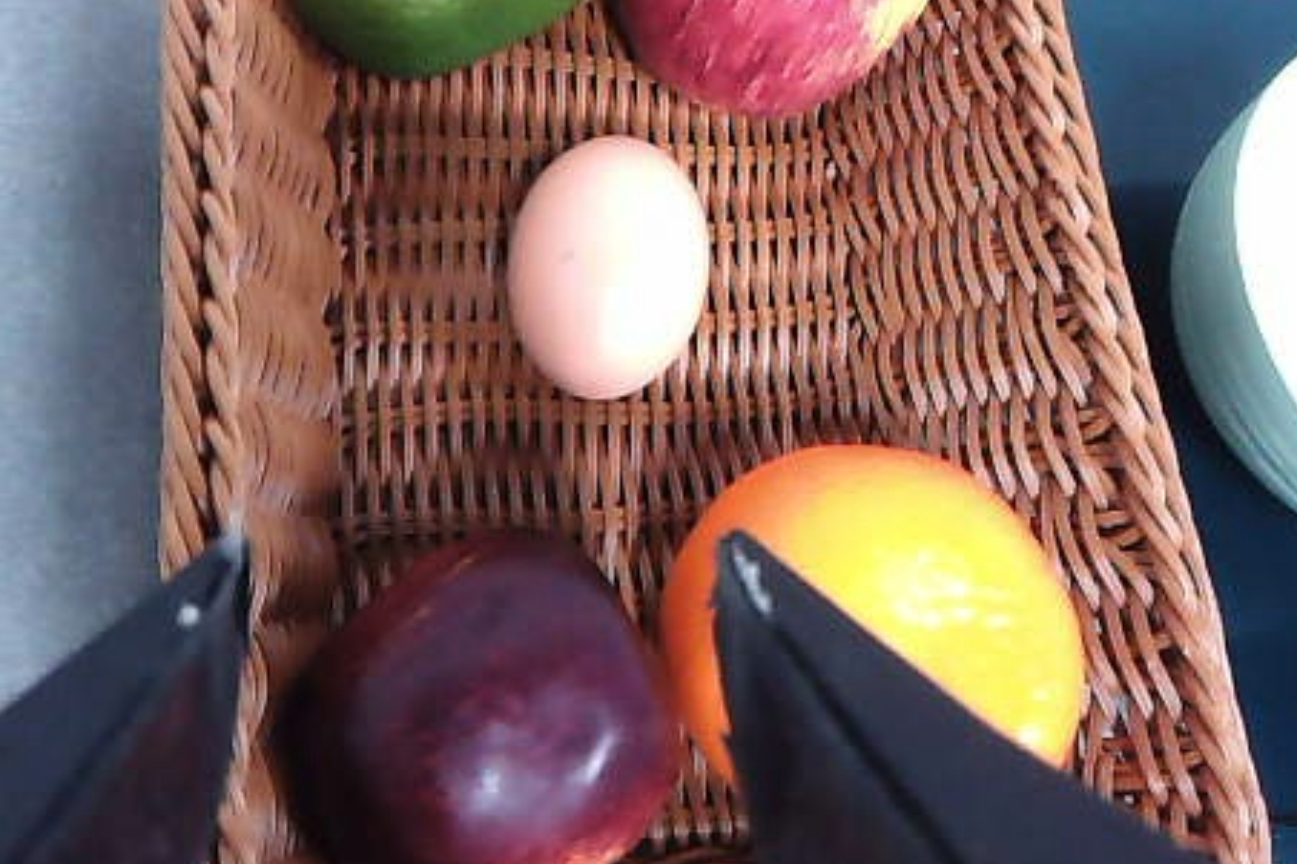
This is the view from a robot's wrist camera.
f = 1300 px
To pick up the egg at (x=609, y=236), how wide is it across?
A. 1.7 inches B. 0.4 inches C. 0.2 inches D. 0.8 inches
A.
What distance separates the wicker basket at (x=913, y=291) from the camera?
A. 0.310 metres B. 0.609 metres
A.
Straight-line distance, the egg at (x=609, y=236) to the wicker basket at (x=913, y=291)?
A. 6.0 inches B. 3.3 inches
B.
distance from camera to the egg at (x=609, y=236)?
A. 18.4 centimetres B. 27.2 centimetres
B.
